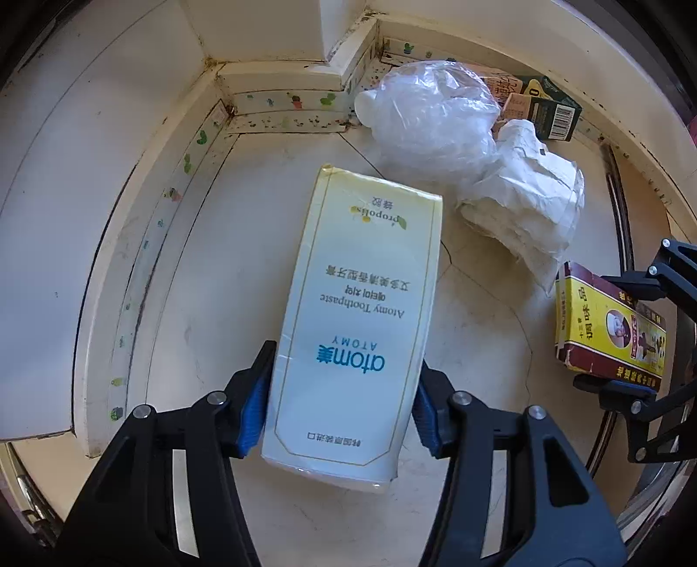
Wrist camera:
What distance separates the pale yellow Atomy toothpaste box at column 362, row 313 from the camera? 9.5 centimetres
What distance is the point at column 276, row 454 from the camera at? 8.4 centimetres
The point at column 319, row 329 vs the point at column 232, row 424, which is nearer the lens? The point at column 232, row 424
